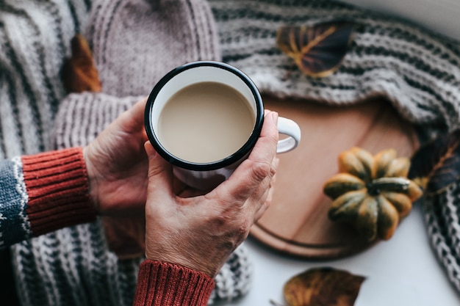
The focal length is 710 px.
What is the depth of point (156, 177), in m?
0.55
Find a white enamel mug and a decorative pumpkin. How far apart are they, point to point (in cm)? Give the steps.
White enamel mug: pixel (234, 159), depth ≈ 50.2 cm
Decorative pumpkin: pixel (371, 191), depth ≈ 64.9 cm
Difference across the image ≈ 12.9 cm
Depth difference = 64.9 − 50.2 = 14.7 cm
Straight-line distance = √(difference across the image² + depth difference²) = √(12.9² + 14.7²) = 19.6 cm
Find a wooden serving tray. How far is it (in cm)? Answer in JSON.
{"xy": [318, 166], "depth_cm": 68.4}
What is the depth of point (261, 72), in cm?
71.1
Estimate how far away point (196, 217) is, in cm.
53.9
